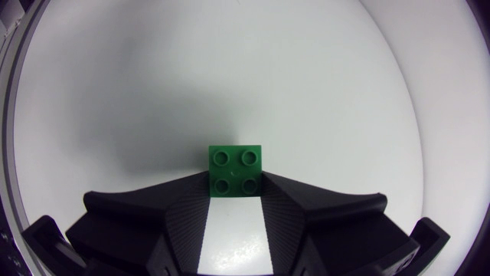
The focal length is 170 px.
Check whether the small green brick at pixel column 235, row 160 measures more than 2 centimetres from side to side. Yes.
